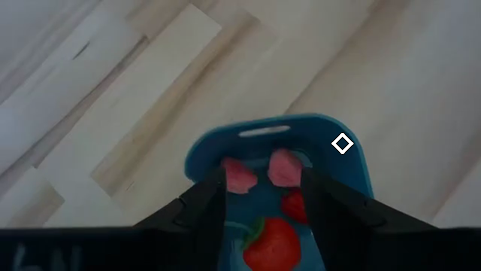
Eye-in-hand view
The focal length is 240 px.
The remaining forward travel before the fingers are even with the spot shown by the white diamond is 1.7 in.
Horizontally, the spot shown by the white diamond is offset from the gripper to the right.
